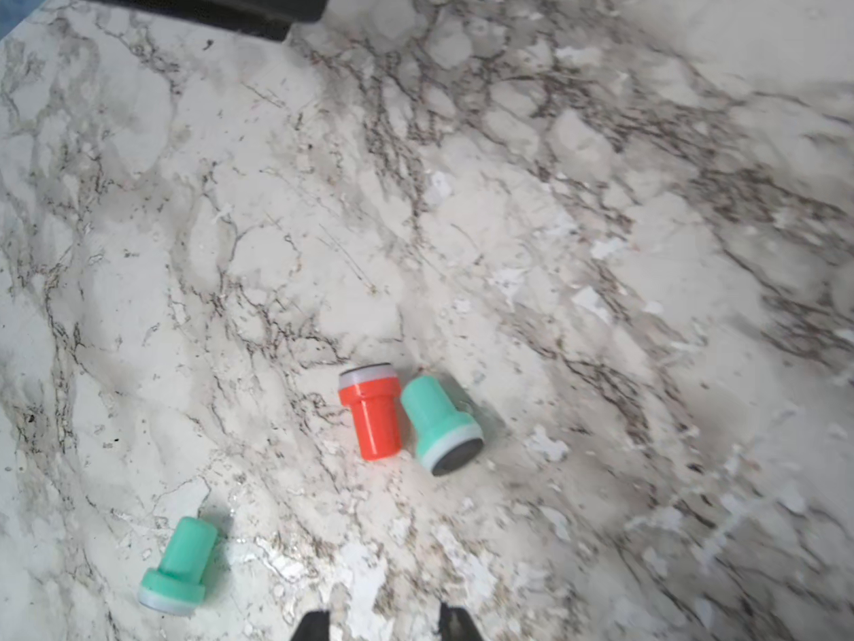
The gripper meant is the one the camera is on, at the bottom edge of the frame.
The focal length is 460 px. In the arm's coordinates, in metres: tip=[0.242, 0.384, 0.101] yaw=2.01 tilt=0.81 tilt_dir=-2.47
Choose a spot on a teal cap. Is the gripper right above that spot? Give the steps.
Teal cap: at (171, 593)
Spot straight below the gripper: (429, 592)
Gap right in the image ≈ -0.102 m
Gap up in the image ≈ -0.002 m
Image right, in the arm's axes = (cos(yaw), sin(yaw)) = (cos(2.01), sin(2.01)) = (-0.425, 0.905)
Image up, in the arm's axes = (-sin(yaw), cos(yaw)) = (-0.905, -0.425)
Move = gap right × image right + gap up × image up = -0.102 × (-0.425, 0.905) + (-0.002) × (-0.905, -0.425) = (0.045, -0.091) m
New position = tip + move = (0.242, 0.384) + (0.045, -0.091) = (0.287, 0.293) m
Length of the move = √(0.045² + (-0.091)²) = 0.102 m
Lined up (within 0.02 m)? 0.102 ≥ 0.02, so no
